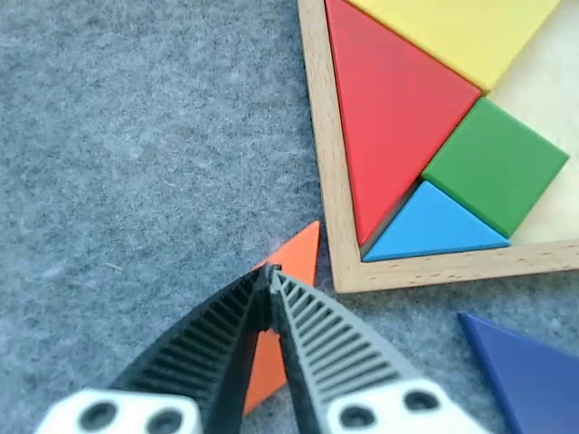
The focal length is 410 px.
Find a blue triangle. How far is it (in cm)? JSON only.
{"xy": [431, 225], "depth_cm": 13.3}
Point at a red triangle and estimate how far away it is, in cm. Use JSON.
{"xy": [403, 101], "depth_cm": 14.0}
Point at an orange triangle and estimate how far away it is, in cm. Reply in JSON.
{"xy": [296, 257], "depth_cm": 13.3}
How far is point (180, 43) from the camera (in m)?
0.161
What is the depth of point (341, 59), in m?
0.145
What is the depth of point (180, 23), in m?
0.163
